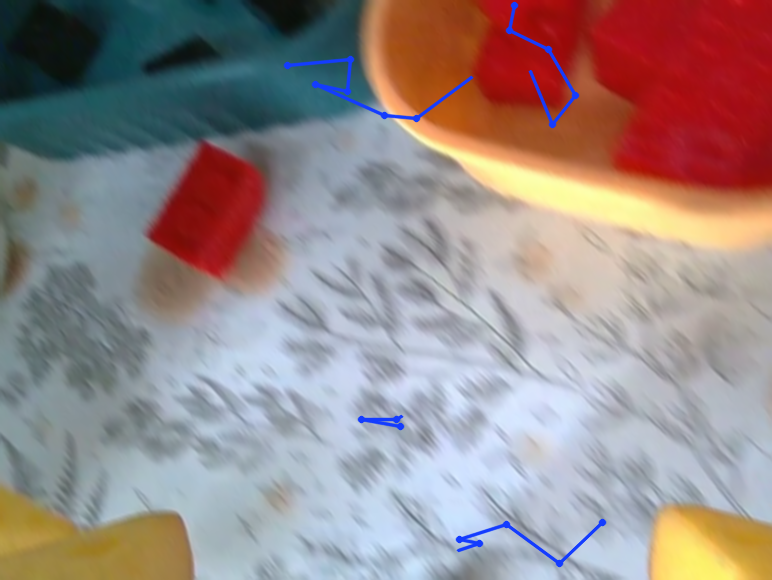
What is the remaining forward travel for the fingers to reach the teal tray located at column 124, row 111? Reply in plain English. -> 19.4 centimetres in the pointing direction.
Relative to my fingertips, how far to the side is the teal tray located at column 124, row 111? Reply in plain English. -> 11.3 centimetres left, approximately.
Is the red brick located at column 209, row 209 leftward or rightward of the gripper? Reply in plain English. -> Left, that's it.
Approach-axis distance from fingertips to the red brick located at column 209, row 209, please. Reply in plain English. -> The red brick located at column 209, row 209 is 18.9 centimetres ahead.
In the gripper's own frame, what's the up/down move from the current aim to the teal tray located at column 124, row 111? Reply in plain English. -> 2.8 centimetres up in the wrist view.
